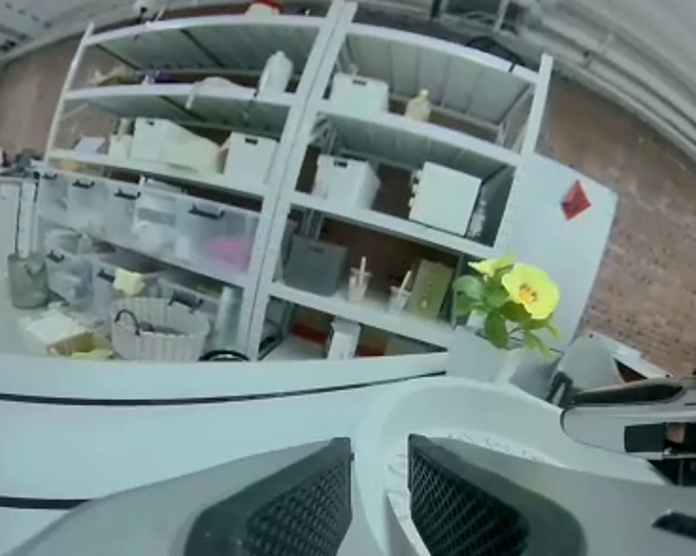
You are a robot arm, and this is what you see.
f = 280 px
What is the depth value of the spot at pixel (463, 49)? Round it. ~97 cm.
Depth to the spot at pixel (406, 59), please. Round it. ~115 cm.
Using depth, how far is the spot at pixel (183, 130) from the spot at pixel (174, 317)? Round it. ~93 cm.
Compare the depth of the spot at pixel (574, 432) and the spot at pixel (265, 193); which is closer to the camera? The spot at pixel (574, 432).
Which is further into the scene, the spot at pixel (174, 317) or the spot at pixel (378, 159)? The spot at pixel (378, 159).
